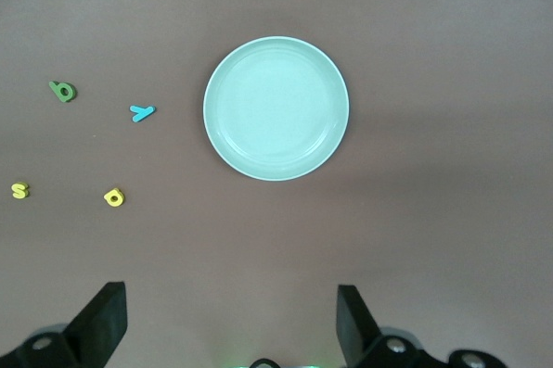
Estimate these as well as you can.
[INFO] TCP to the blue plate at <276, 109> along tool axis: 14.1 in.
[INFO] Image-frame vertical shift to point the fingers at the blue plate at <276, 109>: Up.
[INFO] the blue plate at <276, 109> left or right of hand: Right.
